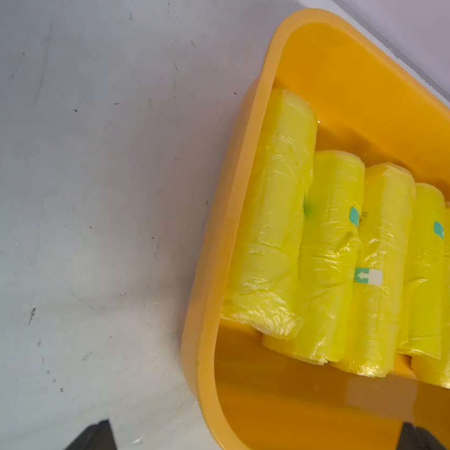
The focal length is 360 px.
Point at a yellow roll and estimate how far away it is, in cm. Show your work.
Pixel: (329, 248)
Edges: (299, 358), (356, 157)
Size in pixels = sqrt((356 - 299)^2 + (358 - 157)^2) = 209 px
Actual size ≈ 12.9 cm
Distance = focal length * actual size / size in pixels = 360 * 12.9 / 209 = 22.2 cm
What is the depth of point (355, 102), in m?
0.276
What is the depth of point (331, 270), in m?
0.220
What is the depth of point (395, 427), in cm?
29.0
